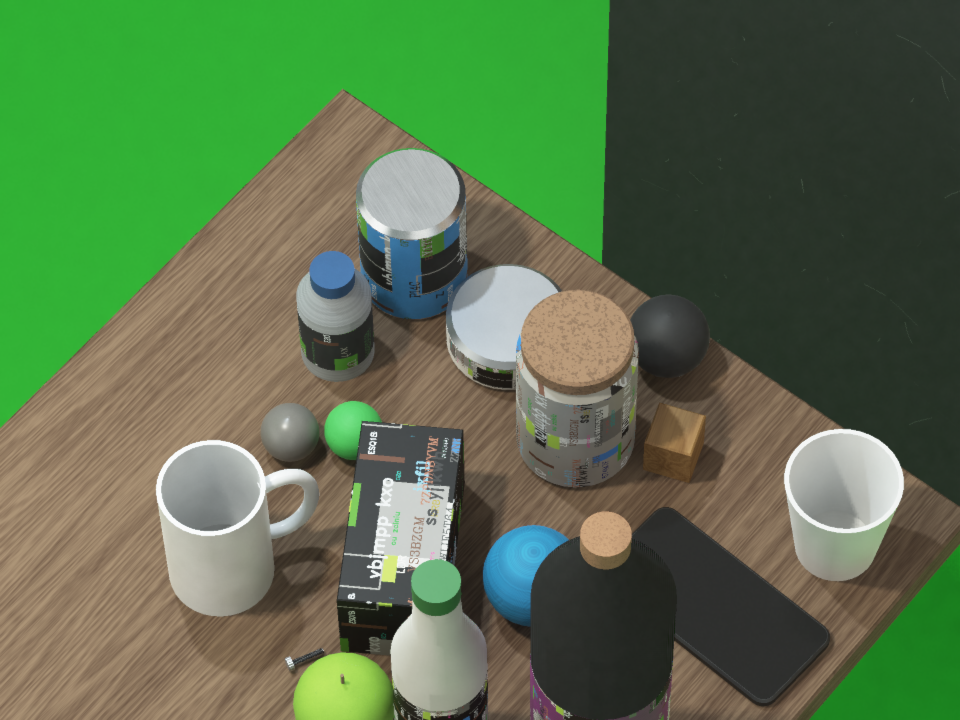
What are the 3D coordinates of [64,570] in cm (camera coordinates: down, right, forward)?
(14.0, -27.7, 277.0)

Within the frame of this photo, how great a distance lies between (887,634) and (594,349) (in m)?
0.90

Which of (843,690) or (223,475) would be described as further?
(843,690)

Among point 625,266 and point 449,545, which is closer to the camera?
point 449,545

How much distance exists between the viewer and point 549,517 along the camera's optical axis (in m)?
2.79

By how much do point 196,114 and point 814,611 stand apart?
4.019ft

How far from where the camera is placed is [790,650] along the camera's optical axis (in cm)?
272.4

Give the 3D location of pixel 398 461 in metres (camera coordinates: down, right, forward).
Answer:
(0.067, -0.053, 2.726)

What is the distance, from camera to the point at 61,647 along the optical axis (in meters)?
2.74

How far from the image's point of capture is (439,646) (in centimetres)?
254.0

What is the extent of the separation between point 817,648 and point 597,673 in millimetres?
285

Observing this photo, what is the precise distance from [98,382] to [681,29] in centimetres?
66.2

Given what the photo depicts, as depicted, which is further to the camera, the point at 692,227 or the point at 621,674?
the point at 692,227

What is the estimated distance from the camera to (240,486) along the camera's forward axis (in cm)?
273.0

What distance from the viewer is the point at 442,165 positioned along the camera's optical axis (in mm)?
2802

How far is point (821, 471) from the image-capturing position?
2.75m

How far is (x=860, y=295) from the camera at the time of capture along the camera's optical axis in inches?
133.24

